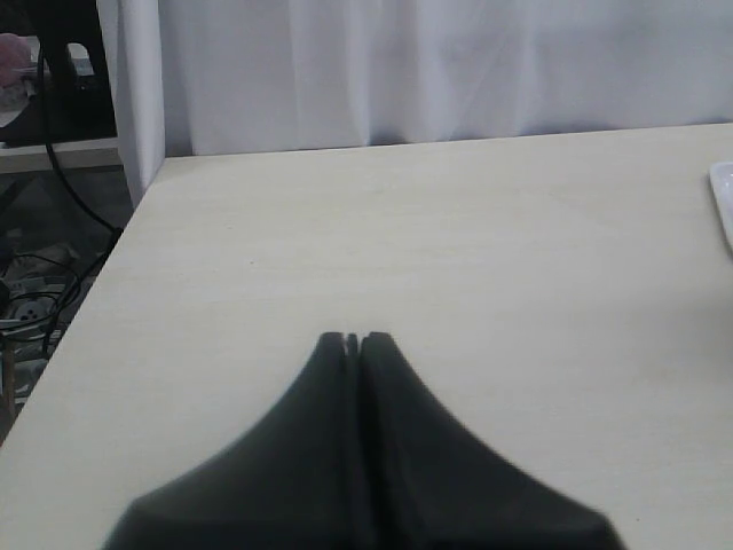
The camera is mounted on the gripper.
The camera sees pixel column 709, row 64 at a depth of 665 millimeters.
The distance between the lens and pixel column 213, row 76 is 628 millimeters.
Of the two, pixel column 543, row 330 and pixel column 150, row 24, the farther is pixel column 150, row 24.
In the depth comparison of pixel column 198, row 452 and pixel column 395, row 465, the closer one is pixel column 395, row 465.
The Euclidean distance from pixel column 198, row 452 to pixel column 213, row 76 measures 437 millimeters.
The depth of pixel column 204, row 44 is 608 millimeters.
